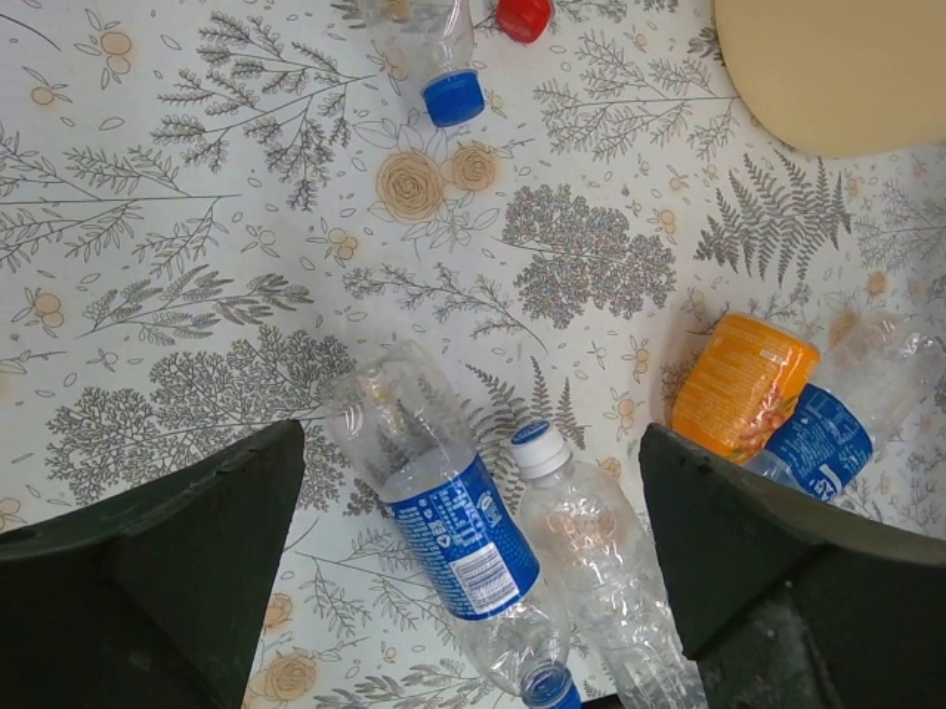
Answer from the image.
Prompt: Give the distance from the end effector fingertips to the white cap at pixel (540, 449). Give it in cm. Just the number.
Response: 17.1

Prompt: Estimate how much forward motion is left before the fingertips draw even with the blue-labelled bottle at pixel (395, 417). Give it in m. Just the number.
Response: 0.087

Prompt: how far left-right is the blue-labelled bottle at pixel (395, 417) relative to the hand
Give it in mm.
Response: left by 39

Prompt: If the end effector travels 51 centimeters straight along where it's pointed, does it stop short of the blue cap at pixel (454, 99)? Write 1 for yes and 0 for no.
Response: 0

